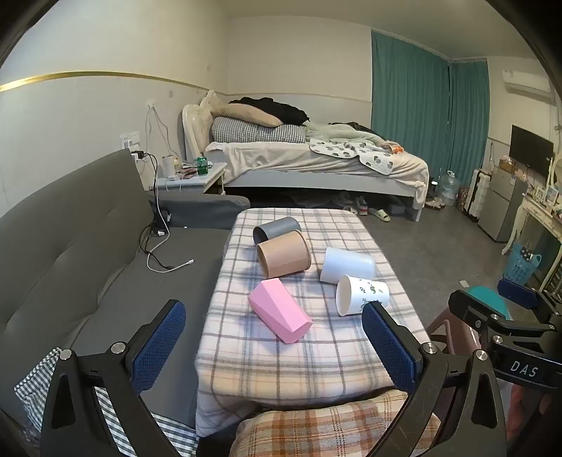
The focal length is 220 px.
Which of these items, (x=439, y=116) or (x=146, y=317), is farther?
(x=439, y=116)

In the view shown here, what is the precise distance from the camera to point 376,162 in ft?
5.029

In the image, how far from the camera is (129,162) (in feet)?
2.679

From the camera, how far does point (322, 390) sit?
242 millimetres

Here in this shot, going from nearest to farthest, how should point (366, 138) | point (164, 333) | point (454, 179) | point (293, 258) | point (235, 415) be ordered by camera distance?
point (164, 333) < point (235, 415) < point (293, 258) < point (366, 138) < point (454, 179)

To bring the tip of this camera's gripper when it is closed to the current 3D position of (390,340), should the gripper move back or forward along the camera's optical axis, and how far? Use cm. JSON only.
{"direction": "back", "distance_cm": 5.6}

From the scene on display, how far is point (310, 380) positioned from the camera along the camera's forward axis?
25.7 centimetres

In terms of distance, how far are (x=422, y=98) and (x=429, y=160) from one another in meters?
1.113

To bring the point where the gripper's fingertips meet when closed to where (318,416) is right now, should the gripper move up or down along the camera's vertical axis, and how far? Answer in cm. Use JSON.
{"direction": "down", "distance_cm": 18.6}

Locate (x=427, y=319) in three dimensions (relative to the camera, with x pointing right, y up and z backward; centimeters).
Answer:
(81.5, -41.2, -87.0)

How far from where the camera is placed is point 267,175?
1.667m

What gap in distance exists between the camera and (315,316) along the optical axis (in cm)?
36.0

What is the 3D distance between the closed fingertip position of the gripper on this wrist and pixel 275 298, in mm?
197

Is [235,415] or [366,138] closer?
[235,415]

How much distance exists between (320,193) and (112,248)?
1849 millimetres

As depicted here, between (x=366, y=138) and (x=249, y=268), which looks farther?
(x=366, y=138)

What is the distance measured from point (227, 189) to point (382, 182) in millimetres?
1353

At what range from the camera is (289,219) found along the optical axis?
528 millimetres

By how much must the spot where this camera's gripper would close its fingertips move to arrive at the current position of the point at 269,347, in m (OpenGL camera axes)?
(-0.006, -0.130, -0.176)

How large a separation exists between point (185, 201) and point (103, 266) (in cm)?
51.0

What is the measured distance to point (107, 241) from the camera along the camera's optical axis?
67.2 cm

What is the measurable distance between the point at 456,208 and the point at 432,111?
1.729 m

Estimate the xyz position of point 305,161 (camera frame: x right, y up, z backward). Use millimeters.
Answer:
(254, 620, -1604)

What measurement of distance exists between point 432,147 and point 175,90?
3.828 metres

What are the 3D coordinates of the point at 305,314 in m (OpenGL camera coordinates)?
(0.049, -0.111, -0.311)

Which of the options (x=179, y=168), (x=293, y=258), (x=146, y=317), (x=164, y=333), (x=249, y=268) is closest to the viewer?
(x=164, y=333)

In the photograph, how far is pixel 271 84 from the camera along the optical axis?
2.501m
